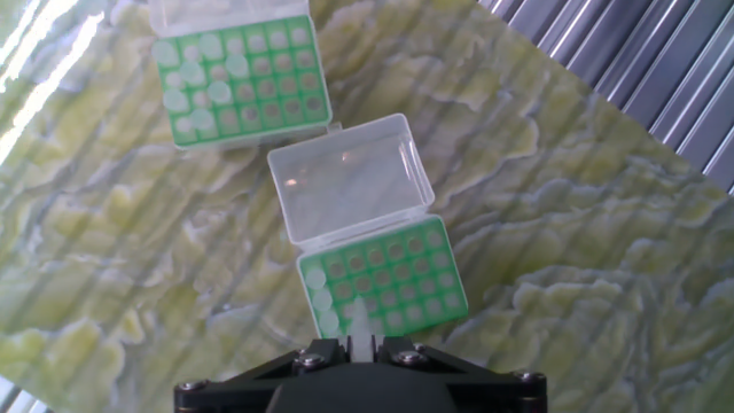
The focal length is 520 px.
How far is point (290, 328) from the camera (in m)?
0.549
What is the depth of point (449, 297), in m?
0.423
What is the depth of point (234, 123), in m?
0.401
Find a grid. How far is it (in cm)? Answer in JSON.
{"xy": [241, 73], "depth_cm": 39.6}
